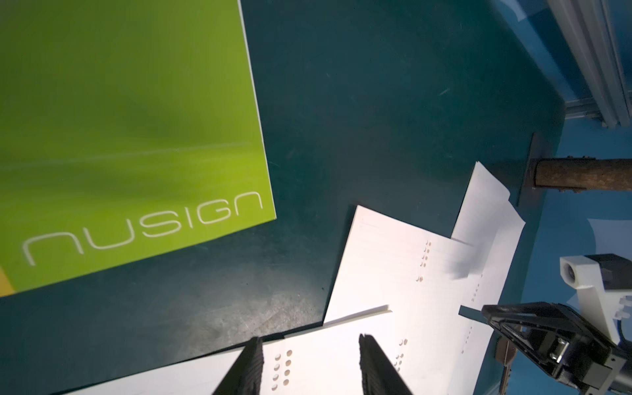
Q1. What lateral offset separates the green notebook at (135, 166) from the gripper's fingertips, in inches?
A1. It's 4.1 in to the left.

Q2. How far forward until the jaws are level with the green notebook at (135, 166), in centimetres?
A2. About 6.4 cm, forward only.

